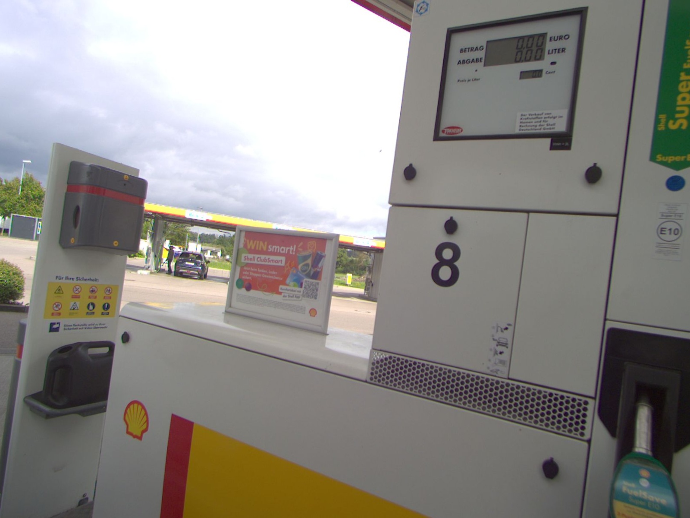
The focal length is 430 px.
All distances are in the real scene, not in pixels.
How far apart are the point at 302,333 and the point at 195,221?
18.9 m

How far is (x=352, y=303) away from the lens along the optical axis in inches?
946

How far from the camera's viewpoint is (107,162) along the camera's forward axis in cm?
210

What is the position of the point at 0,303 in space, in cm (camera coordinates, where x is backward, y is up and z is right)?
(-797, -83, -658)

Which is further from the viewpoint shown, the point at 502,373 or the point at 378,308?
the point at 378,308

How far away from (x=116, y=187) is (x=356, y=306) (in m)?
21.2

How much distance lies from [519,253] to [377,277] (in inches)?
357

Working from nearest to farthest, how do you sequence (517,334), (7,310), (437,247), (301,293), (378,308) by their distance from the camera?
1. (7,310)
2. (517,334)
3. (378,308)
4. (301,293)
5. (437,247)

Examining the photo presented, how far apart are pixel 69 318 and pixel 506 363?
961cm

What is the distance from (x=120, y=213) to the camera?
1993 millimetres

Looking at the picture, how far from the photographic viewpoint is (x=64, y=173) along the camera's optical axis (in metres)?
1.78

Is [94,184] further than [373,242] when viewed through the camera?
No

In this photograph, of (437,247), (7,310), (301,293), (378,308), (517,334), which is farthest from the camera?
(437,247)

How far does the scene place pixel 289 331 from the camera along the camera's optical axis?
11.3m

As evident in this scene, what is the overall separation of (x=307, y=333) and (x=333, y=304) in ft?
35.4

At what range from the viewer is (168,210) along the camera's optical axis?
23168 millimetres

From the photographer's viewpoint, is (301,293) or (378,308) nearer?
(378,308)

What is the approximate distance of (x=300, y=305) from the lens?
1844cm

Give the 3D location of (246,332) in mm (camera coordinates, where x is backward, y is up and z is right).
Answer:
(-8954, -1495, -2103)

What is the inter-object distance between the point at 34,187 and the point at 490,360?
182 ft

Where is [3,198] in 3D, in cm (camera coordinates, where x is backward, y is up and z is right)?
(-4275, 589, -3481)

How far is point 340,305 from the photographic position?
22.2m

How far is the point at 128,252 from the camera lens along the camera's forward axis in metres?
2.00
